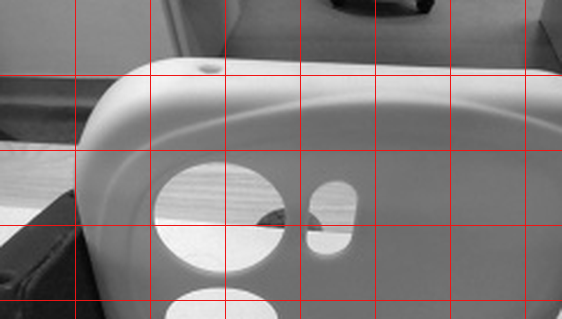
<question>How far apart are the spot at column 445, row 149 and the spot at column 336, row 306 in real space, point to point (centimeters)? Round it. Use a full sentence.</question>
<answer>The straight-line distance between the spot at column 445, row 149 and the spot at column 336, row 306 is 3 centimeters.</answer>
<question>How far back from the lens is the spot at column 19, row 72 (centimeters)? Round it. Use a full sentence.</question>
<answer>The spot at column 19, row 72 has a depth from the camera of 165 centimeters.</answer>
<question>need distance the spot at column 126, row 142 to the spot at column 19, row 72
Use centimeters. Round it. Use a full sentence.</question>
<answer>In the real scene, the spot at column 126, row 142 and the spot at column 19, row 72 are separated by 181 centimeters, point to point.</answer>
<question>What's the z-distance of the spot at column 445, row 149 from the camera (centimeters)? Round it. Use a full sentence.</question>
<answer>Seen from the camera, the spot at column 445, row 149 lies at a depth of 7 centimeters.</answer>
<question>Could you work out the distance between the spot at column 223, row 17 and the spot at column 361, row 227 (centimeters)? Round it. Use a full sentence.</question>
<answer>Going straight from the spot at column 223, row 17 to the spot at column 361, row 227 covers 180 centimeters.</answer>
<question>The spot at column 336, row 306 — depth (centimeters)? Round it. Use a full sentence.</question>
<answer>The spot at column 336, row 306 is at a depth of 8 centimeters.</answer>
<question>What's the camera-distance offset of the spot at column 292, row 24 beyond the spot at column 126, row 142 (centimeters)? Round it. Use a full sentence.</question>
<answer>Taking the spot at column 126, row 142 as the reference, the spot at column 292, row 24 is farther away by 186 centimeters.</answer>
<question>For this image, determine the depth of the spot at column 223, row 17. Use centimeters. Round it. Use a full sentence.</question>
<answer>The spot at column 223, row 17 sits 179 centimeters from the camera.</answer>
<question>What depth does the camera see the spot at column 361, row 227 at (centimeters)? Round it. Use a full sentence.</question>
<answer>Measured from the camera, the spot at column 361, row 227 is 7 centimeters away.</answer>
